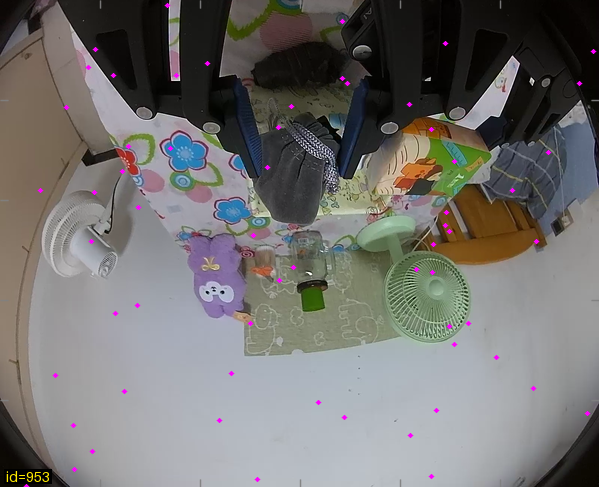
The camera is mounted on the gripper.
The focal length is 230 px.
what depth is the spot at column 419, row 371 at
About 51.0 centimetres.
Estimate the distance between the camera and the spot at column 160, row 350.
About 50.4 centimetres.
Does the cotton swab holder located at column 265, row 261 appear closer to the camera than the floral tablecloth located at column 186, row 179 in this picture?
Nope.
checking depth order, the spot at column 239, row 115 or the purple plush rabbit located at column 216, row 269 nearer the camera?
The spot at column 239, row 115.
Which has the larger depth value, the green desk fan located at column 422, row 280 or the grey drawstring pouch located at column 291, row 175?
The green desk fan.
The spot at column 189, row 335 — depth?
About 54.0 centimetres.
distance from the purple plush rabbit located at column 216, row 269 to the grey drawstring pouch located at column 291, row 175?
About 45.4 centimetres.
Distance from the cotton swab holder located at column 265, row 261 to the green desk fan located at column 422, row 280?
About 37.5 centimetres.
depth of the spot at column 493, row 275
About 66.0 centimetres.
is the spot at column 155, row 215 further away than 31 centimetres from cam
Yep.
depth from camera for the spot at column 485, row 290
About 63.2 centimetres.
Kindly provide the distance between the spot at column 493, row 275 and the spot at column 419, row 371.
About 49.6 centimetres.
